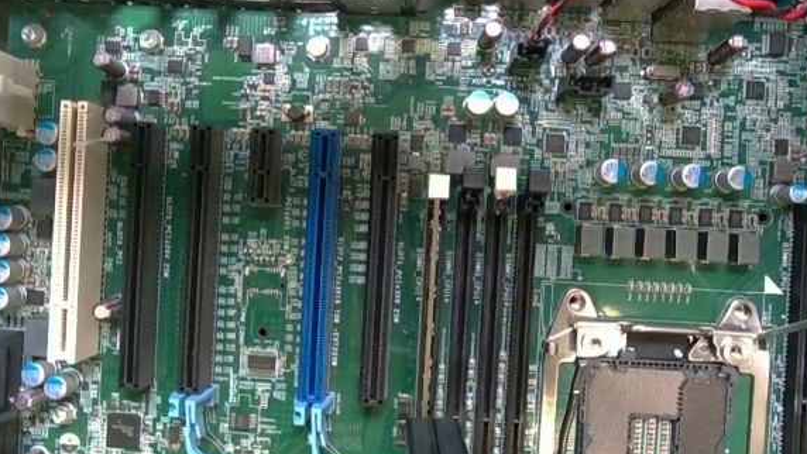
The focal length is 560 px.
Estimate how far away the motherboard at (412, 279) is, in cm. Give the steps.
Physical size ~ 26.8 cm
Endpoints: (23, 281), (789, 279)
Apparent size = sqrt((789 - 23)**2 + (281 - 279)**2) = 766 px
Distance = focal length * physical size / apparent size = 560 * 26.8 / 766 = 19.6 cm
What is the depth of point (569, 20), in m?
0.191
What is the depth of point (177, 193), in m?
0.195
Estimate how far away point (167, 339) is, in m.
0.195
